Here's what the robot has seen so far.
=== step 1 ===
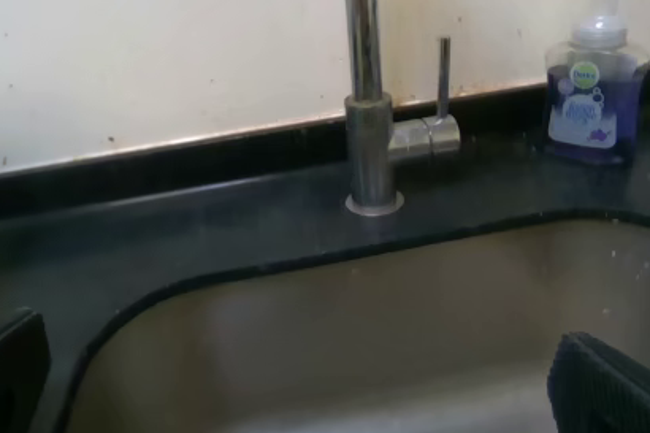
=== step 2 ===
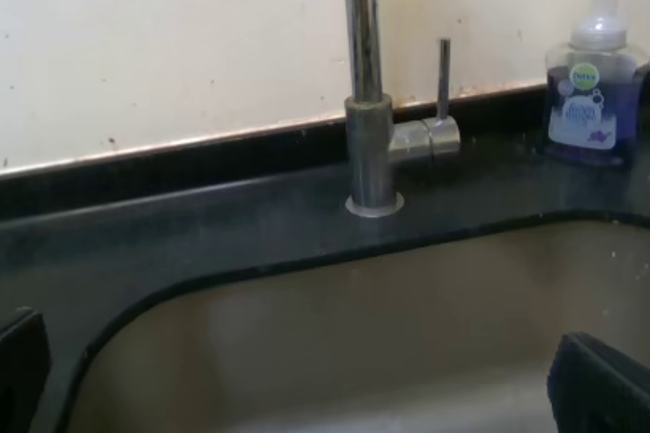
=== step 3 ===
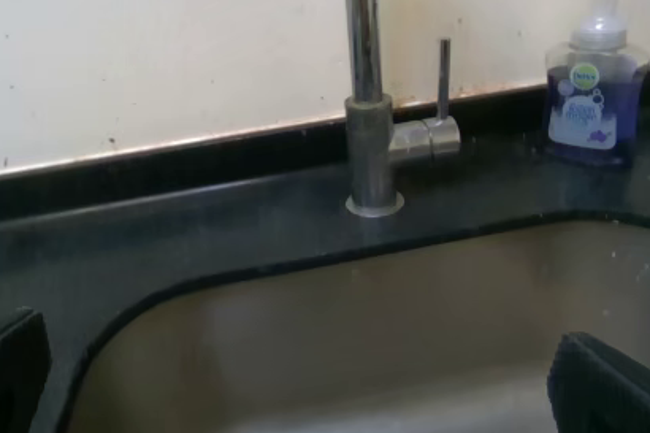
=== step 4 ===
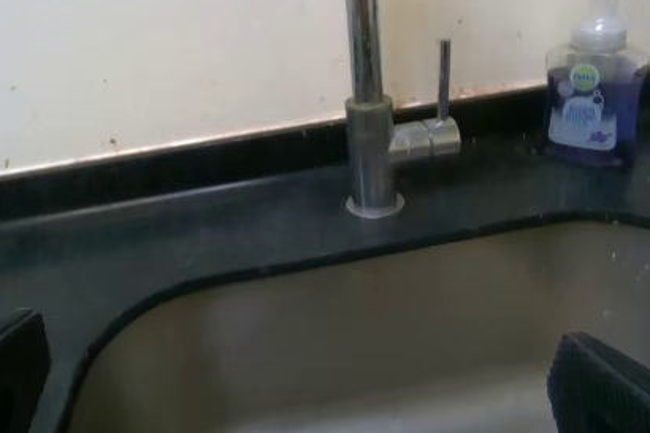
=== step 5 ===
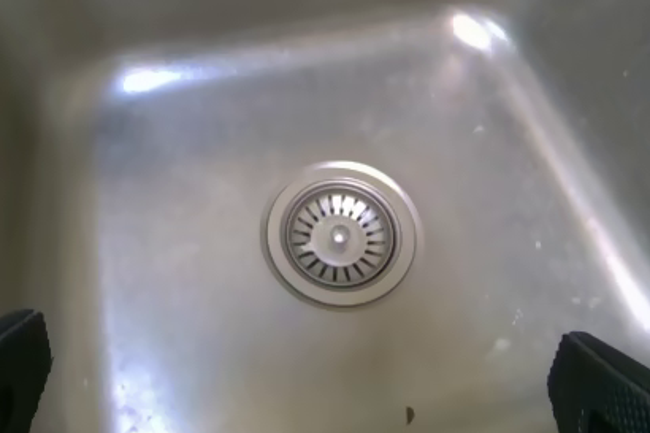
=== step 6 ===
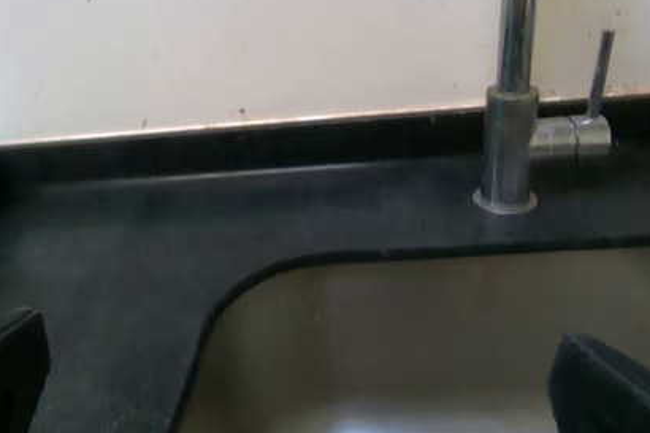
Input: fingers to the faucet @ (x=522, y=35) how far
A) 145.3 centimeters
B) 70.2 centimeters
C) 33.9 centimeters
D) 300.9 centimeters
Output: C) 33.9 centimeters
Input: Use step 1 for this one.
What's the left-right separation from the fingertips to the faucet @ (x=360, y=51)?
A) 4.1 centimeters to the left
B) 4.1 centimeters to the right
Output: B) 4.1 centimeters to the right
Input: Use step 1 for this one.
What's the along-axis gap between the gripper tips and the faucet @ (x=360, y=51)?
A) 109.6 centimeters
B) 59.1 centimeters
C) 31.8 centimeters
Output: C) 31.8 centimeters
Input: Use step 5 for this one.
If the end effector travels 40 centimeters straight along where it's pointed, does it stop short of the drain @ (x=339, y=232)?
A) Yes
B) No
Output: B) No
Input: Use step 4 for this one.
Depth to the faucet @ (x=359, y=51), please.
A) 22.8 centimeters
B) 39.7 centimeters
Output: B) 39.7 centimeters
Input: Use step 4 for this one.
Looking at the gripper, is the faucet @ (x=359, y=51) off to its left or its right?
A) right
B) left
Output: A) right
